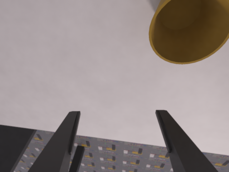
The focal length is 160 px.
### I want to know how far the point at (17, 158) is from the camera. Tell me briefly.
It's roughly 1.034 metres from the lens.

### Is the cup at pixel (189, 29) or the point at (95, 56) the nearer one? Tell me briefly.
Closer: the cup at pixel (189, 29)

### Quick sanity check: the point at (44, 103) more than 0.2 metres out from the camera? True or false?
True.

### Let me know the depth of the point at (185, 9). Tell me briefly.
Somewhere near 0.231 metres.

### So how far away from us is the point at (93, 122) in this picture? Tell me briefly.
Roughly 0.476 metres from the viewpoint.

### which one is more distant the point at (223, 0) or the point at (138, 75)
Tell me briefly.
The point at (138, 75) is farther.

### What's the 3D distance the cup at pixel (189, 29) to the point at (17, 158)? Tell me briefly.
Approximately 1.218 metres.

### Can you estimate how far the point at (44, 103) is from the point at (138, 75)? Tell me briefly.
That's roughly 0.279 metres.

